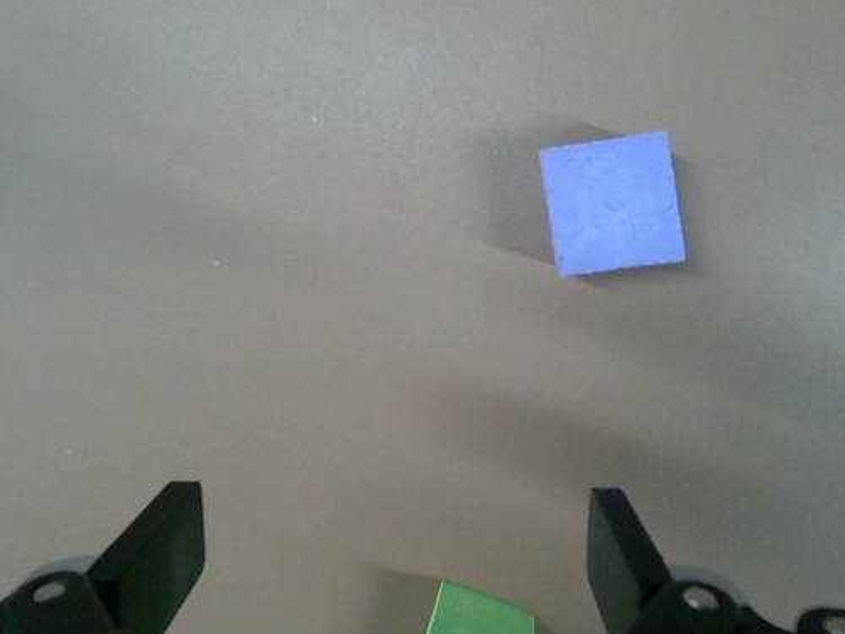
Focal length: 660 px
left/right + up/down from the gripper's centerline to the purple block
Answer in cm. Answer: right: 9.1, up: 8.9
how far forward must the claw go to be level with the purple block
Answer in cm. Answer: 15.2
